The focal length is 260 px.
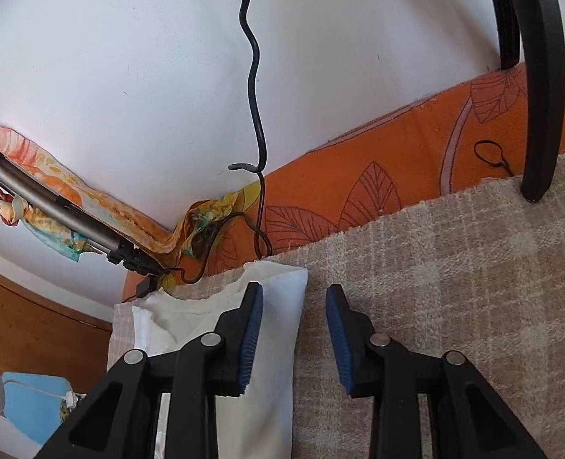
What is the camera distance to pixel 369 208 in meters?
0.138

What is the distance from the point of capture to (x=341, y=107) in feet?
0.510

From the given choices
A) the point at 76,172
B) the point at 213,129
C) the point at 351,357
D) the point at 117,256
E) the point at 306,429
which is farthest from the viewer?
the point at 117,256

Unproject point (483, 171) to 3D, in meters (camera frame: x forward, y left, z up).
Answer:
(0.095, -0.097, 0.028)

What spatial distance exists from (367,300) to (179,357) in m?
0.083

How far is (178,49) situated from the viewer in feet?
0.387

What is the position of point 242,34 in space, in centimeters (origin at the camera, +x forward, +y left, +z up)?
(11.2, 2.3, 10.8)

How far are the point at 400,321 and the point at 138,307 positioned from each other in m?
0.283

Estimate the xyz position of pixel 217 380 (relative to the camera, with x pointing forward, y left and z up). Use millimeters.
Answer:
(65, 20, -45)

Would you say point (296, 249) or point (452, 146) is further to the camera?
point (296, 249)

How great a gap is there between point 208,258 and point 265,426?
0.154 metres

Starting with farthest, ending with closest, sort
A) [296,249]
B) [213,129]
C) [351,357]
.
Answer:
1. [213,129]
2. [296,249]
3. [351,357]

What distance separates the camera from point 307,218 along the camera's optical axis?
168 mm

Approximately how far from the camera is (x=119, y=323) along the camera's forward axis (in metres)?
0.398

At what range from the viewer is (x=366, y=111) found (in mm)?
156

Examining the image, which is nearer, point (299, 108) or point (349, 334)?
point (349, 334)

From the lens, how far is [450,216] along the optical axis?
9.7 centimetres

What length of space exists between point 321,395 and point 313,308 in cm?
4.6

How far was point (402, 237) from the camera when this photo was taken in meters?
0.111

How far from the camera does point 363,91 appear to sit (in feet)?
0.467

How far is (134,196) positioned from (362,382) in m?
0.284

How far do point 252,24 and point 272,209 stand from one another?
0.131 m

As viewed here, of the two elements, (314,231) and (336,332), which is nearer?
(336,332)
